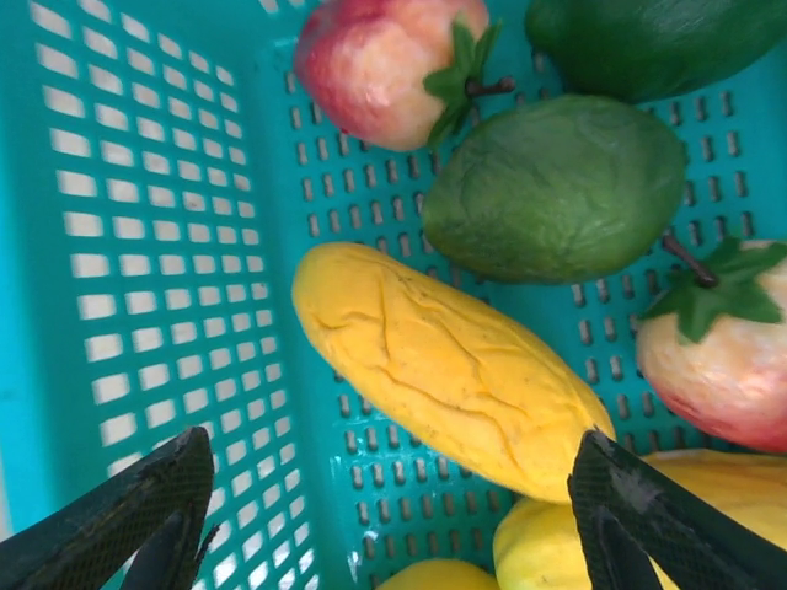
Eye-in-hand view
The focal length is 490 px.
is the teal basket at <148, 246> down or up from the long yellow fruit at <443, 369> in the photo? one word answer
Up
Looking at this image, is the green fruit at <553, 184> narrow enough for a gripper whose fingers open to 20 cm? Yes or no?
Yes
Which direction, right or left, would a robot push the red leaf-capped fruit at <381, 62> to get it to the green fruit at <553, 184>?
Right
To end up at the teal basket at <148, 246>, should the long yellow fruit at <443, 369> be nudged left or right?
Left
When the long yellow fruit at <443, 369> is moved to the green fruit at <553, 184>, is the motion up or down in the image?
Up
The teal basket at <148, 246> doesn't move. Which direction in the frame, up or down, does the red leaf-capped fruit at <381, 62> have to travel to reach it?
Down
